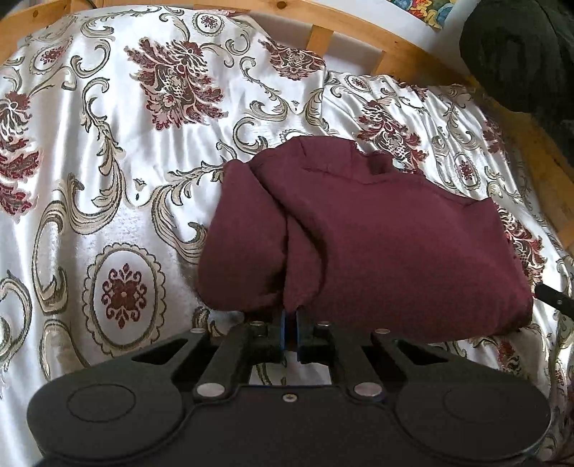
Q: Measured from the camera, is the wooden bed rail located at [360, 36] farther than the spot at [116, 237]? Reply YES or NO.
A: YES
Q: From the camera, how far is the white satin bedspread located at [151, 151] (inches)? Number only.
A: 9.1
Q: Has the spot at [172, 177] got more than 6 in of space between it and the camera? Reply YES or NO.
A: YES
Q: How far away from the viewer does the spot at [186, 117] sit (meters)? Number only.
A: 0.280
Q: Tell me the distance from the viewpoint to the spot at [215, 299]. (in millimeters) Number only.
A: 167
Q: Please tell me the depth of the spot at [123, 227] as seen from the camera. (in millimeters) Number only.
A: 180
